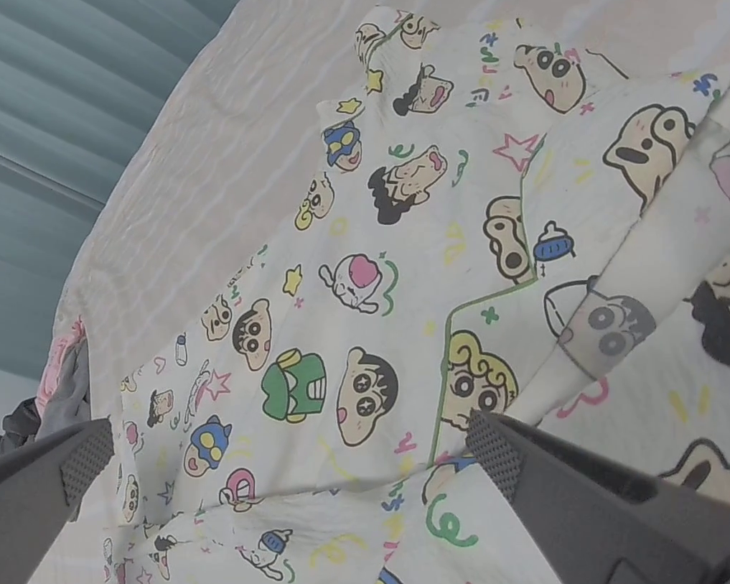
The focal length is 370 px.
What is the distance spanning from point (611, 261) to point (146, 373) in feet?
1.518

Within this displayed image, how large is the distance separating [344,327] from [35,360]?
8.635 feet

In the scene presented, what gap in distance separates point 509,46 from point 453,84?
0.144 feet

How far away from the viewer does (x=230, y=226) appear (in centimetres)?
39.1

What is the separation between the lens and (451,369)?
17.8 cm

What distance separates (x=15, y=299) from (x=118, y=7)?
163.7 centimetres

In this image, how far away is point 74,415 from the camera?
50.8 cm

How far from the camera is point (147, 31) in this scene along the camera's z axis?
1.016 meters

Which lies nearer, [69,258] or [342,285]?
[342,285]

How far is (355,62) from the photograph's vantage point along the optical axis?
1.071 ft

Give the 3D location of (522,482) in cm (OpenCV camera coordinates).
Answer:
(3.5, 4.1, 7.7)

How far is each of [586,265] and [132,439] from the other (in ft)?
1.519

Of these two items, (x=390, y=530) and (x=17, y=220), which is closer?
(x=390, y=530)

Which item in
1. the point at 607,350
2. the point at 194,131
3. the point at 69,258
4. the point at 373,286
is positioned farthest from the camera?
the point at 69,258

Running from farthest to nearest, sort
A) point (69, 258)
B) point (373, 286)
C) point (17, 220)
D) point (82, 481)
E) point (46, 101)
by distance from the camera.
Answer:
point (69, 258)
point (17, 220)
point (46, 101)
point (373, 286)
point (82, 481)

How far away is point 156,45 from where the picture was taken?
1069mm

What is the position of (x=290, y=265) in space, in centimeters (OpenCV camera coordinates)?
(-6.0, -2.1, 29.7)

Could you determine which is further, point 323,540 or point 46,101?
point 46,101

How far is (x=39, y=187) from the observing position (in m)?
1.175

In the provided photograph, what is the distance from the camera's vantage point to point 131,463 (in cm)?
36.6

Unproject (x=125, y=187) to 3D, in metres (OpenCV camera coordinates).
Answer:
(-0.728, -0.312, 0.956)

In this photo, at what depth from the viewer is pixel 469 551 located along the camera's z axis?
0.125 m

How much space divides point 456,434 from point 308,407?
10.4 cm
